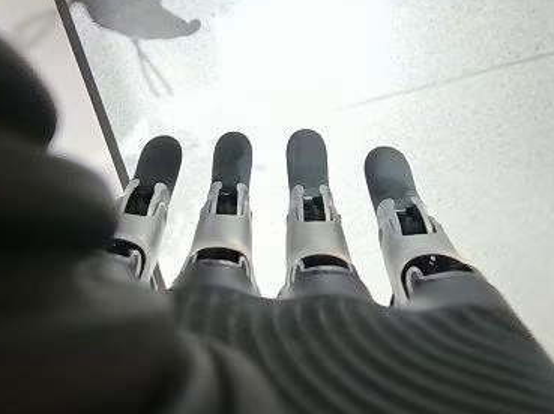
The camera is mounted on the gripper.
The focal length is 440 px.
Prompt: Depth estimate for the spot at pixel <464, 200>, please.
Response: 58 cm

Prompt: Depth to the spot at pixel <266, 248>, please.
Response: 57 cm

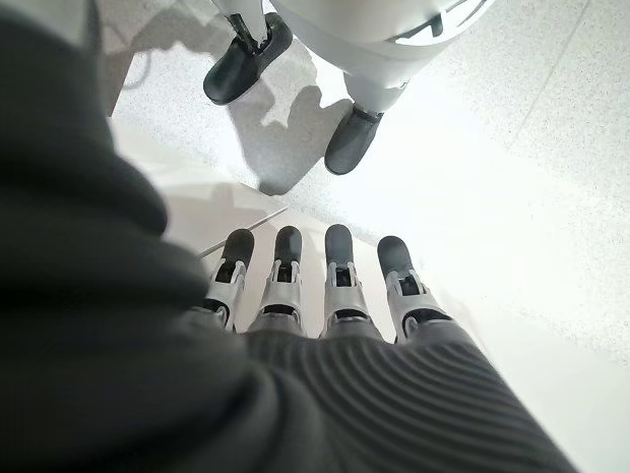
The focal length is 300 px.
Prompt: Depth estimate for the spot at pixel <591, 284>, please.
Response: 52 cm

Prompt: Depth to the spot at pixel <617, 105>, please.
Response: 48 cm

